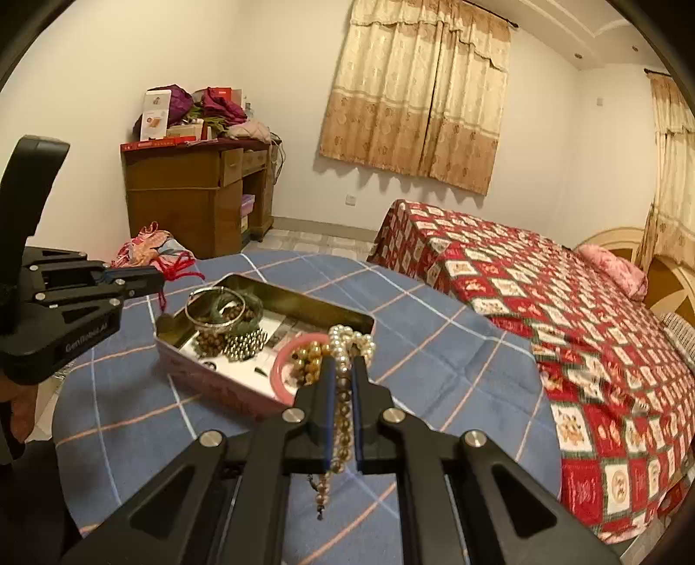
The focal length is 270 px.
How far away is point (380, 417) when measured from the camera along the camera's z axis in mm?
76

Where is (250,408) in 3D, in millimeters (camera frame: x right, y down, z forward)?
(-75, 94, 201)

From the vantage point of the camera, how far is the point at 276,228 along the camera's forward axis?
2.289m

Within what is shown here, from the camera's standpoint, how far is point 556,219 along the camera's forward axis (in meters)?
2.016

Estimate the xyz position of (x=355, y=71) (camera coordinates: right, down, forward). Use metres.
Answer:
(0.127, -1.763, 1.528)

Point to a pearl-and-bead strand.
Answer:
[348, 348]

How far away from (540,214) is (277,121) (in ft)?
8.768

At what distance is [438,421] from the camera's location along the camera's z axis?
237mm

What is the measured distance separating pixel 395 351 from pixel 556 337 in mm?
342

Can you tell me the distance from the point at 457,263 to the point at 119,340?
718 mm

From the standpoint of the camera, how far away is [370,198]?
85.92 inches

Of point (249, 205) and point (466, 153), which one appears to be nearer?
point (249, 205)

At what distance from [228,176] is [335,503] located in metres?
1.266

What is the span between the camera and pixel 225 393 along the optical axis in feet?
0.663

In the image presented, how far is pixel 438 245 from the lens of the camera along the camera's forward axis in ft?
2.513

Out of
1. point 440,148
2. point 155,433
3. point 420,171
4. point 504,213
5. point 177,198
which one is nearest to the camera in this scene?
point 155,433

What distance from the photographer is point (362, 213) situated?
225.9cm

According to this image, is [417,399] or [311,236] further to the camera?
[311,236]
